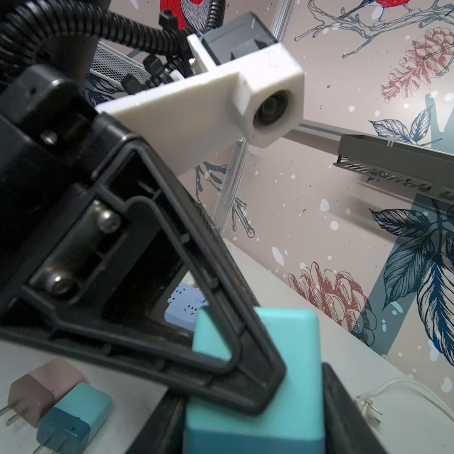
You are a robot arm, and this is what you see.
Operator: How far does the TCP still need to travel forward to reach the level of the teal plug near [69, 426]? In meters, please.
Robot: 0.069 m
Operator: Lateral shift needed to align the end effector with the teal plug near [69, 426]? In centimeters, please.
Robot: 16.0 cm left
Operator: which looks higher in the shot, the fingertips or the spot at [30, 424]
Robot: the fingertips
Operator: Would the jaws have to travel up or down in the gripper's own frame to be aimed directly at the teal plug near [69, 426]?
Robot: down
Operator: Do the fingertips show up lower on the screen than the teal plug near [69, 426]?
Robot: no
